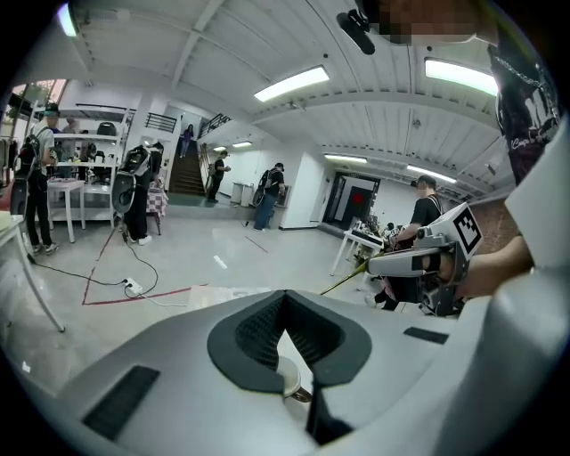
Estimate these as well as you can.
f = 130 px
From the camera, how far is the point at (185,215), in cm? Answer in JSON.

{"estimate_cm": 275.0}

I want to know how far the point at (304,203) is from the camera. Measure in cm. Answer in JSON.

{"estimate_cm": 431.5}

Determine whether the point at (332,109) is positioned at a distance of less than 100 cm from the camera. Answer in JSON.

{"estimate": false}

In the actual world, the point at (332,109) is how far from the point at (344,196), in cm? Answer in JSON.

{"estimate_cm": 407.6}

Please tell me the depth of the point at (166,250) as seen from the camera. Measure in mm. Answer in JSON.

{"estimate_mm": 1483}

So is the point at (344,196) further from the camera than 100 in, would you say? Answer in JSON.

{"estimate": true}

